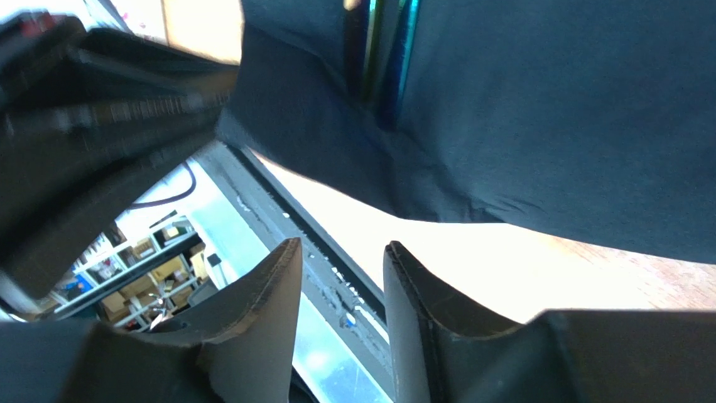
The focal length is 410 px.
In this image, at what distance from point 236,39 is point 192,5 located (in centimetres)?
6.7

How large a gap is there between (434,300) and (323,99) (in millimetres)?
112

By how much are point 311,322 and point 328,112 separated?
14.06 inches

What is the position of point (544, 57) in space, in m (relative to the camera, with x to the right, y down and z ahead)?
(0.052, -0.041, 0.115)

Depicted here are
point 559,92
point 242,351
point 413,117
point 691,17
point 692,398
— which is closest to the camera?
point 692,398

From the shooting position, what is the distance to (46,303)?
12.8 cm

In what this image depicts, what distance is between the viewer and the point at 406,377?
3.21 inches

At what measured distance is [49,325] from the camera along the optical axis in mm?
33

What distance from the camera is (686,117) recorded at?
0.318 feet

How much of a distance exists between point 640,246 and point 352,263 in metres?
0.220

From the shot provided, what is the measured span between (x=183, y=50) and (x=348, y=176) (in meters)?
0.089

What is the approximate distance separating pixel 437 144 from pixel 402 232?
0.243 feet

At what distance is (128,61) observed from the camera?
0.159 meters

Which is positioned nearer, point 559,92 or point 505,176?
point 559,92

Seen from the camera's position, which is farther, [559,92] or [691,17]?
[559,92]

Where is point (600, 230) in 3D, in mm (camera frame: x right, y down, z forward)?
(76, 9, 130)

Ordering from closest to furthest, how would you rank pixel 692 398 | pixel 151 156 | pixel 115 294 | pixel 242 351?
1. pixel 692 398
2. pixel 242 351
3. pixel 151 156
4. pixel 115 294

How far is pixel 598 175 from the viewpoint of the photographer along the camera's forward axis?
12.1 centimetres

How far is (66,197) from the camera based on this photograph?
0.129m

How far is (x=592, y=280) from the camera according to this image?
14.3cm

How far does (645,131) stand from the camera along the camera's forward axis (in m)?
0.105

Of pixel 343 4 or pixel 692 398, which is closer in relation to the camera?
pixel 692 398

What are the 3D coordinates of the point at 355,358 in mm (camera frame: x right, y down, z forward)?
(-3, 161, 416)
